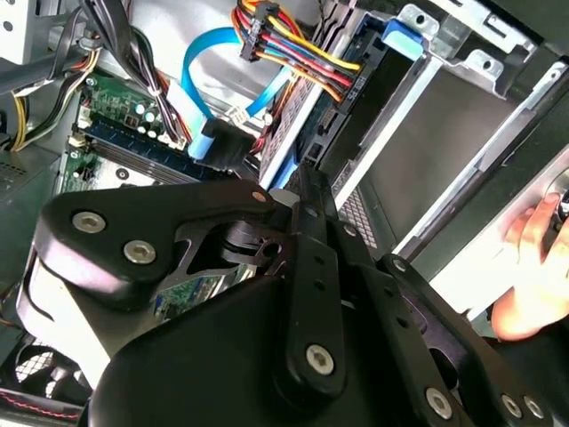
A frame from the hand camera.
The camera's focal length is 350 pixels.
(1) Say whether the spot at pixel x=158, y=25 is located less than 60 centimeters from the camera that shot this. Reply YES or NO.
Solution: YES
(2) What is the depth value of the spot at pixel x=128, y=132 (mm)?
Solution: Approx. 303 millimeters
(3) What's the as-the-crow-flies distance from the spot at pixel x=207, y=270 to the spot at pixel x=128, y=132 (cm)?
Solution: Approx. 24.4 centimeters
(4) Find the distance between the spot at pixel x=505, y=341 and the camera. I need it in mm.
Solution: Approx. 529 millimeters
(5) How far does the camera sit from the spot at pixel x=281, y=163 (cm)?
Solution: Approx. 18.7 centimeters
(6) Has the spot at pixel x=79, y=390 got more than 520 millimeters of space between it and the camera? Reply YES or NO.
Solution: NO
